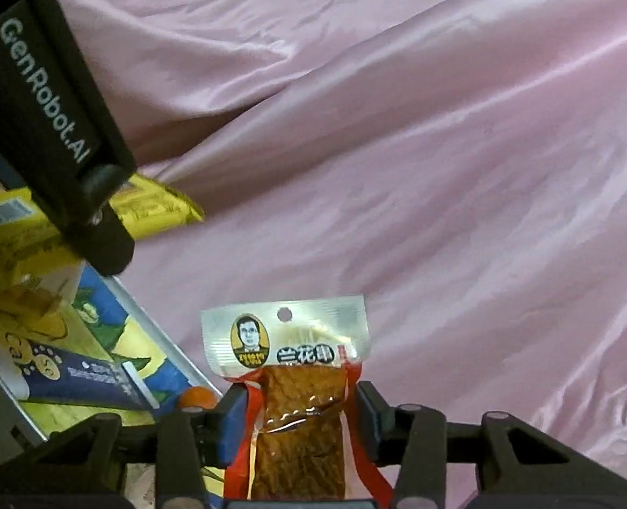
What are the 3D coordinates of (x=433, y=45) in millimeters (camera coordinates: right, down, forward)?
(128, -227, 372)

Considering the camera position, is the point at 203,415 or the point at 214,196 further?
the point at 214,196

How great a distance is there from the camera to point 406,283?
40.7cm

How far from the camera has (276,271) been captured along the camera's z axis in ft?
1.384

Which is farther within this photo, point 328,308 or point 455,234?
point 455,234

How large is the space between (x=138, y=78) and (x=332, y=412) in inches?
10.88

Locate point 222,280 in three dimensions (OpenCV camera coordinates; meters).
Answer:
(-0.096, 0.026, 0.412)

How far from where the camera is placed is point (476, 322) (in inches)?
15.63

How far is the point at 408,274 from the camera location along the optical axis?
1.347 ft

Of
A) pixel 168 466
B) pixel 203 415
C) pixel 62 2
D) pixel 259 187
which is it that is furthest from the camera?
pixel 259 187

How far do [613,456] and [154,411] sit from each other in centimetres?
58.3

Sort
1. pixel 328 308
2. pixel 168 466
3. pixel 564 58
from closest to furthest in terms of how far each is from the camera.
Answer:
pixel 168 466, pixel 328 308, pixel 564 58

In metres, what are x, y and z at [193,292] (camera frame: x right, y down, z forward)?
(-0.126, 0.039, 0.405)

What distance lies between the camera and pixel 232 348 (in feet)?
0.495

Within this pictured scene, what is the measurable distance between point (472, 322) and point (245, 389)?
1.096 feet

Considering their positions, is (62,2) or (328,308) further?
(62,2)

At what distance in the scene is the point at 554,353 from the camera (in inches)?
17.23

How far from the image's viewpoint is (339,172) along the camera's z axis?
46.7 centimetres

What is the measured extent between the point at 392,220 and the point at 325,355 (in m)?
0.317

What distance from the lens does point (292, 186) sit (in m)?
0.455

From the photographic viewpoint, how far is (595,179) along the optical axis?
415 millimetres

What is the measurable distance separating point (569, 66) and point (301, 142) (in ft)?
1.687

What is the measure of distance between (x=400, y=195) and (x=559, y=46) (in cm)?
39.5
